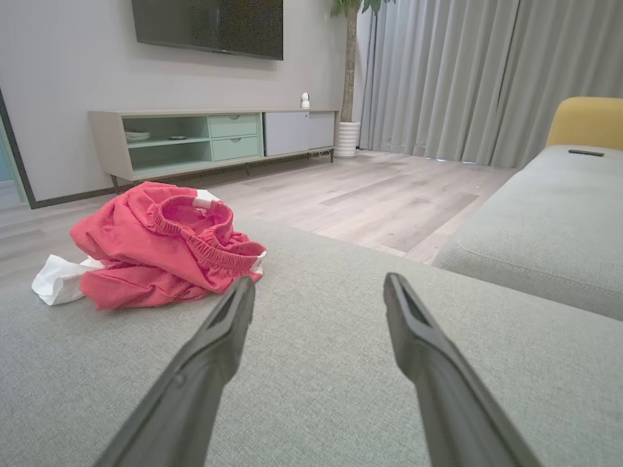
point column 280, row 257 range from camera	44.7 centimetres
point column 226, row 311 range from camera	9.3 centimetres
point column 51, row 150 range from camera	183.7 centimetres
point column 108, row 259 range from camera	35.3 centimetres
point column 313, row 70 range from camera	331.1 centimetres
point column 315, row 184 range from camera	248.6 centimetres
